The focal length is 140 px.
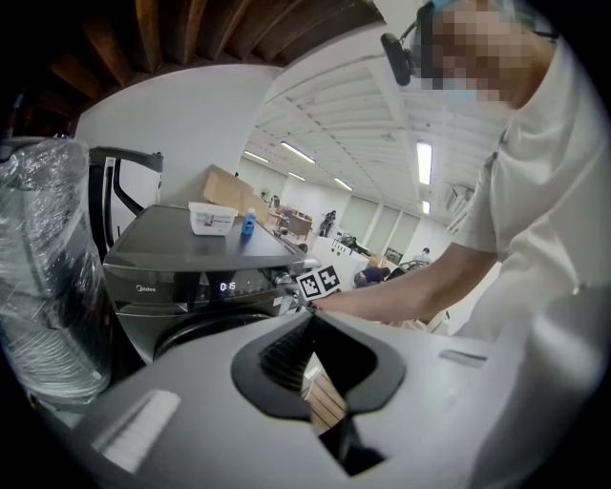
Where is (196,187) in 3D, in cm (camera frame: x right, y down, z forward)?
(-118.0, -58.0, 123.1)

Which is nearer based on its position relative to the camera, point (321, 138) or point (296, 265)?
point (296, 265)

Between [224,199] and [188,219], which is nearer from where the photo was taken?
[188,219]

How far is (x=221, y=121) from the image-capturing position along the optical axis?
1097mm

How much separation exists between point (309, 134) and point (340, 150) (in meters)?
0.830

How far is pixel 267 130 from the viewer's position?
3.233 m

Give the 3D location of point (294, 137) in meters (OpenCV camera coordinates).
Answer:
(-0.365, -2.738, 3.224)

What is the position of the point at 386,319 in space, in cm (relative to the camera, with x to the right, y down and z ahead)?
(18.2, 18.0, 29.1)

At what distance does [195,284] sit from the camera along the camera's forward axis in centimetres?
27.8

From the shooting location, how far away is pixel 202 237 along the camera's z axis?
41.9 cm

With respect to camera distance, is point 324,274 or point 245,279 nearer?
point 324,274

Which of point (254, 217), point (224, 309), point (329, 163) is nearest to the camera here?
point (224, 309)

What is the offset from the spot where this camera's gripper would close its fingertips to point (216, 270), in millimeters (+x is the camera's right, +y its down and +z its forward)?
(-229, 14, 197)

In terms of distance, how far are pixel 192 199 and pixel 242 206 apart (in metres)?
0.757

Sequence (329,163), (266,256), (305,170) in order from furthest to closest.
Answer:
(305,170) > (329,163) > (266,256)

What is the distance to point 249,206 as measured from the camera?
1.112 m

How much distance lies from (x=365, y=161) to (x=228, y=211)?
12.209 feet

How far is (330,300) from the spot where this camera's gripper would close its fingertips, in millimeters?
244

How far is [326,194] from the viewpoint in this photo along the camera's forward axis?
5.178 m

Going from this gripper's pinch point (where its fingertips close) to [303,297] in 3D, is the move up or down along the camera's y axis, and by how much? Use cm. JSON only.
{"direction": "down", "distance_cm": 8.8}

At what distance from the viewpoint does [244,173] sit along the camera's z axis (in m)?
5.505

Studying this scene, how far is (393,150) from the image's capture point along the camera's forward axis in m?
2.161

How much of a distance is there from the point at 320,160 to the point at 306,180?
115.7cm

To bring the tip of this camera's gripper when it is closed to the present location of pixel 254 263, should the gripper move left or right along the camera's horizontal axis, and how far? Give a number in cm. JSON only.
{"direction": "left", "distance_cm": 16.7}

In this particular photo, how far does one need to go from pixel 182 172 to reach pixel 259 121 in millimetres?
2917

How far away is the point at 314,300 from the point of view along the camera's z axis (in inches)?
13.37

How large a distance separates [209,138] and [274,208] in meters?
4.353
